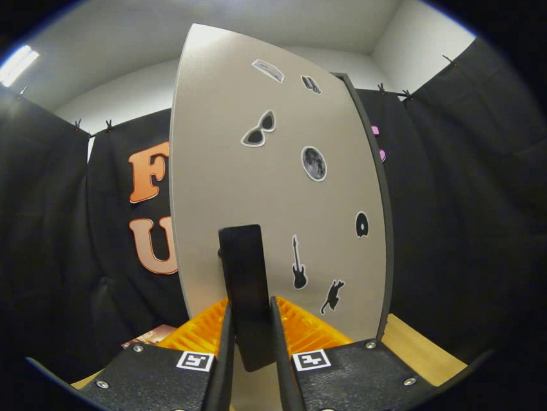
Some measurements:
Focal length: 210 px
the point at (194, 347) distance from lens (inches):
2.8
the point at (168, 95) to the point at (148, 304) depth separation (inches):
12.0
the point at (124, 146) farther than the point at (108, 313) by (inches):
8.8
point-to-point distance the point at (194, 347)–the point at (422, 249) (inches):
45.1
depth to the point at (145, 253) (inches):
30.8
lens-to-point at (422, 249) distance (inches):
34.1
